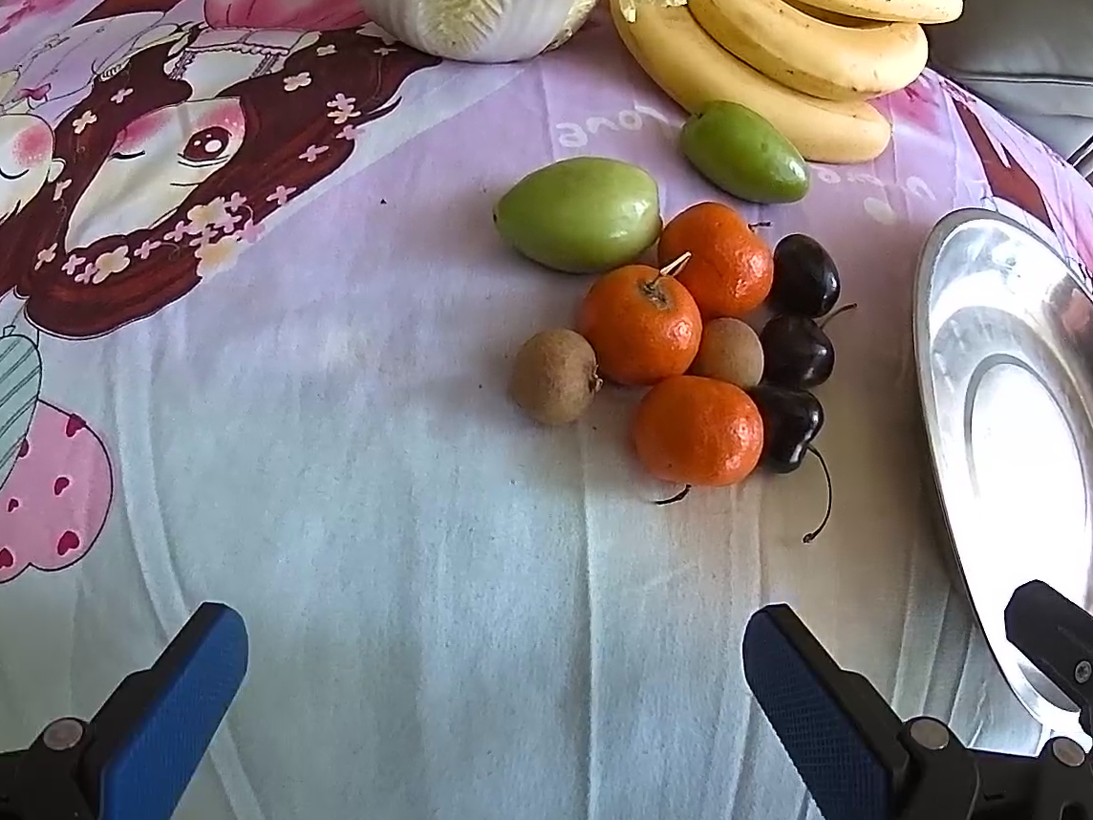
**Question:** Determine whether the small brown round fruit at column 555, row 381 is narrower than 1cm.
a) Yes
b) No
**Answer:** b

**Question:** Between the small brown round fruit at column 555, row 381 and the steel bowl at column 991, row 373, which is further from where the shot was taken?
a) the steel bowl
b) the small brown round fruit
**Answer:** a

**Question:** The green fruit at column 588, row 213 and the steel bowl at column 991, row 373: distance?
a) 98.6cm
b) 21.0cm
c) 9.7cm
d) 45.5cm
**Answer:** b

